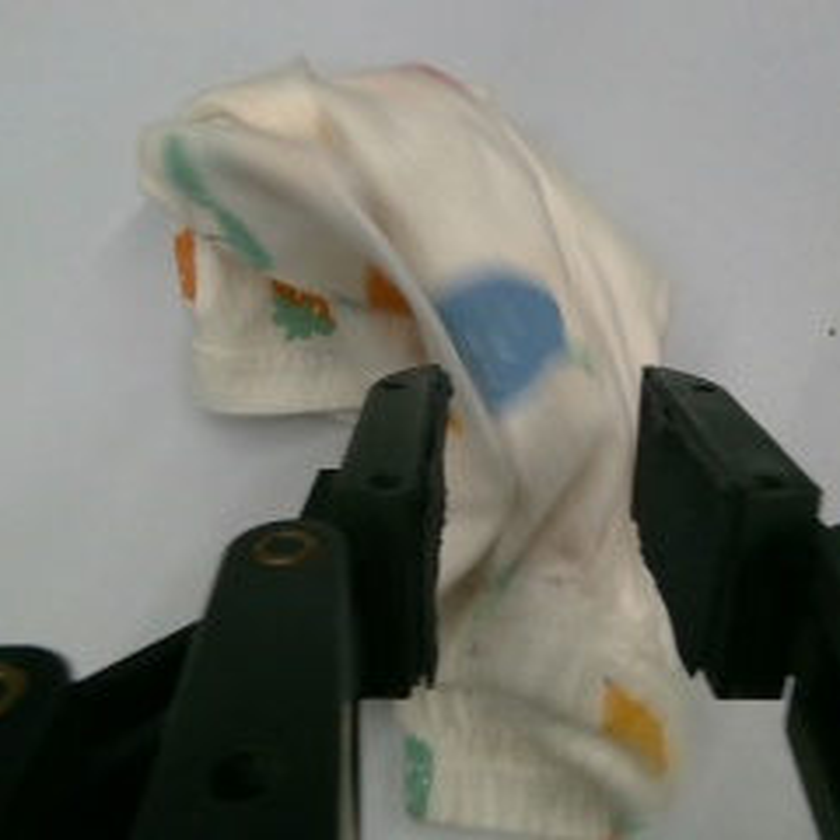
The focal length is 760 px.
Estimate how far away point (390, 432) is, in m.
0.09
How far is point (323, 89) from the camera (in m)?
0.16
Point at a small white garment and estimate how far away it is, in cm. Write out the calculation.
Position in the image: (390, 243)
Edge pixels: (292, 67), (664, 797)
Span in pixels = √((664 - 292)² + (797 - 67)²) = 819 px
True span ≈ 17.2 cm
Depth = focal length × true span / span in pixels = 760 × 17.2 / 819 = 16.0 cm
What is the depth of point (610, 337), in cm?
16.7
